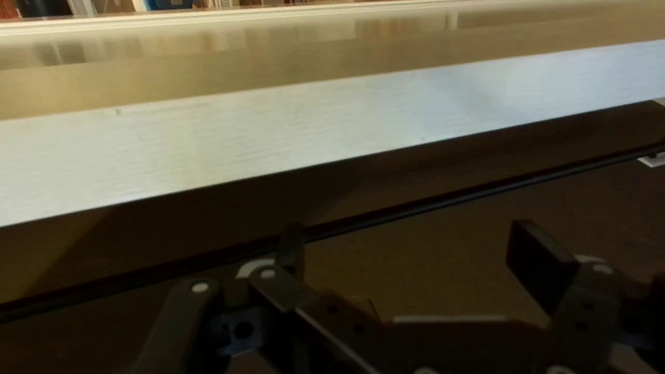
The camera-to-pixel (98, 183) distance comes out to 13.1cm.
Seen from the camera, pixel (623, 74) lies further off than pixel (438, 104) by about 3.5cm.
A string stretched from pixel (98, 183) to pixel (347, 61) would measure 11.3cm.
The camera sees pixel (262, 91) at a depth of 13.6cm.
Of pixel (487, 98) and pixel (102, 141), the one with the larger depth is pixel (487, 98).
